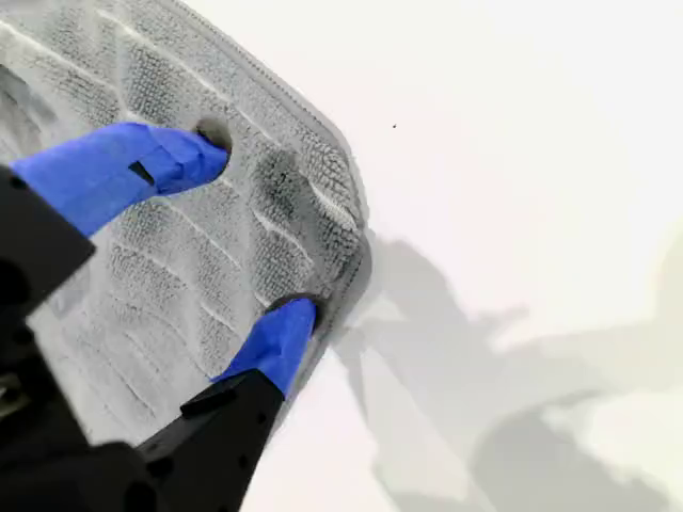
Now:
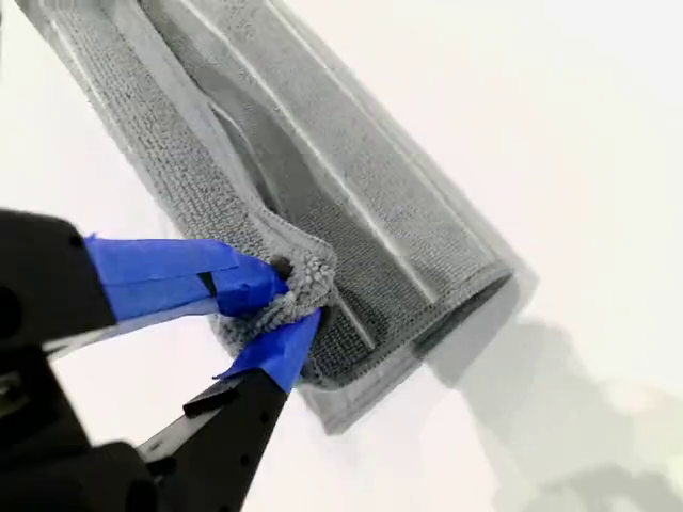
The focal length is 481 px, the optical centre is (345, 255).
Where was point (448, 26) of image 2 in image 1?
out of view
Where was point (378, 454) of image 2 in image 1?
[302, 481]
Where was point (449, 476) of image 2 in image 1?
[378, 495]
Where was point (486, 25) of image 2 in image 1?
out of view
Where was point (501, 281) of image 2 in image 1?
moved
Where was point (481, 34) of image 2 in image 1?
out of view
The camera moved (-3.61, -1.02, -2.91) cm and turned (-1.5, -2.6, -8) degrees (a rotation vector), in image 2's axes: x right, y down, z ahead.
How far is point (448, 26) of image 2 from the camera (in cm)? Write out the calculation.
Match in image 1: out of view, so can't triangulate
Depth by eye ≈ 18.1 cm
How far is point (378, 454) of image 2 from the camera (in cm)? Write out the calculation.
Match in image 1: (302, 481)
Lens distortion: small
Corrected for the turn = (302, 481) rotated by (1.5, 2.6, 8) degrees = (295, 458)
Shift in x = 295 - 378 = -83 px
Pixels from centre = 295 - 345 = -50 px
Depth = (focal length · move right - pixels from centre · move ahead) / shift = (481 · (-3.61) - (-50) · (-2.91)) / (-83) = (-1736.41 - 145.5) / (-83) = -1881.91 / (-83) = 22.7 cm
